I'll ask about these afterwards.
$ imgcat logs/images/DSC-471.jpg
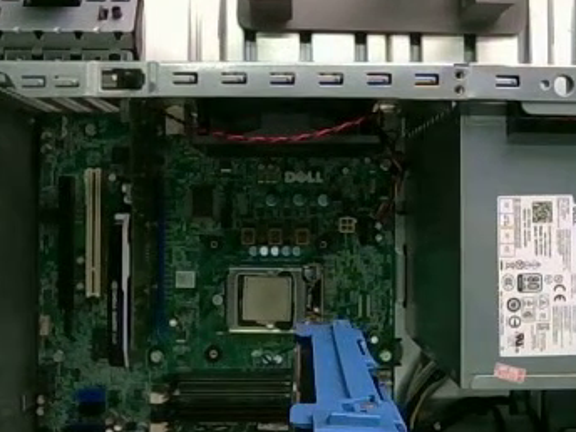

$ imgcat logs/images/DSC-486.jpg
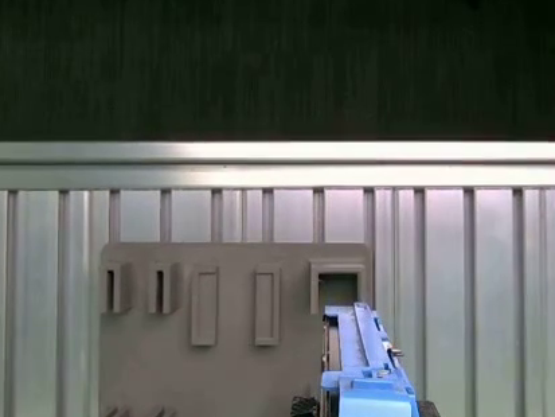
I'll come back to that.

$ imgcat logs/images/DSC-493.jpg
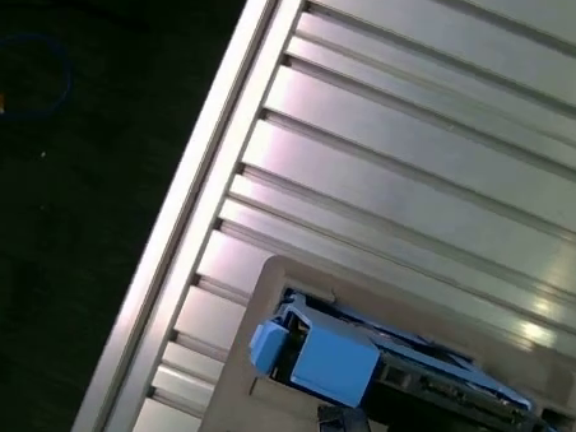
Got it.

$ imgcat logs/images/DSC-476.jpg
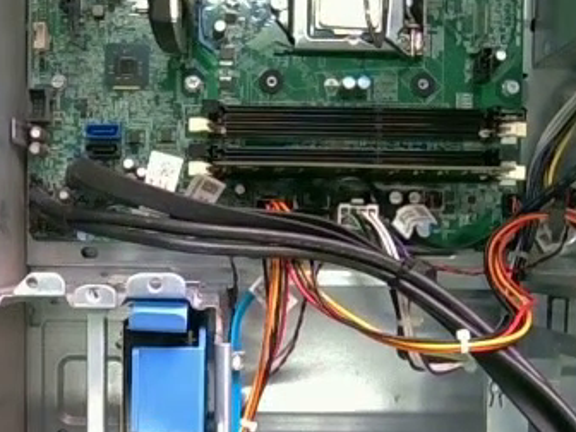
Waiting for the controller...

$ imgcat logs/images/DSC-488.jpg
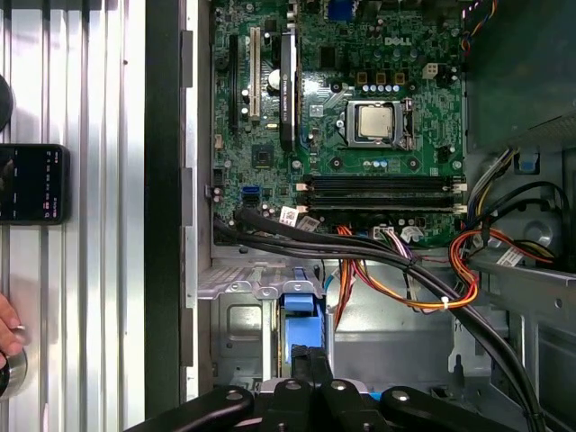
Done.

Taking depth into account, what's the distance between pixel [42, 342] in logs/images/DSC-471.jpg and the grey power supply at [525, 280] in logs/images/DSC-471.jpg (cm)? ~31.5 centimetres
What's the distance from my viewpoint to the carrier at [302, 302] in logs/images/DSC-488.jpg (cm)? ~19.7 centimetres
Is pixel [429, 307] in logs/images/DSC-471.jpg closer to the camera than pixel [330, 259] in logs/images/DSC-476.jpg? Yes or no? no
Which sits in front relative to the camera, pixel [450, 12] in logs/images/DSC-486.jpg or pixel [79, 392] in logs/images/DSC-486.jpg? pixel [79, 392] in logs/images/DSC-486.jpg
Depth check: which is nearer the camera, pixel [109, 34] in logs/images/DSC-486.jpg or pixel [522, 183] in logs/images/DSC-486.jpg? pixel [522, 183] in logs/images/DSC-486.jpg
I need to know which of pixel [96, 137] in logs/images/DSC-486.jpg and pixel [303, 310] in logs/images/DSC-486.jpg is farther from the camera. pixel [96, 137] in logs/images/DSC-486.jpg
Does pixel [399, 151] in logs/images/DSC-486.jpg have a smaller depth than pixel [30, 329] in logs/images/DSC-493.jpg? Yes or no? yes
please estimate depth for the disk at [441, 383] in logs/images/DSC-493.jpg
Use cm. ~17.8 centimetres
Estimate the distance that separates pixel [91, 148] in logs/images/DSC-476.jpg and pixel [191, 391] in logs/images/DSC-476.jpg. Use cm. ~17.0 centimetres
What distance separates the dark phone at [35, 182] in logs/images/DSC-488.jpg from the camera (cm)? ~34.5 centimetres
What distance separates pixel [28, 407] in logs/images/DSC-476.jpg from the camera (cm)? ~33.2 centimetres
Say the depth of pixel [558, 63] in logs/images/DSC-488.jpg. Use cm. ~23.6 centimetres
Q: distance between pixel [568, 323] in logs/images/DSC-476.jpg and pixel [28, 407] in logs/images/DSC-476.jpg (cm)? ~26.2 centimetres
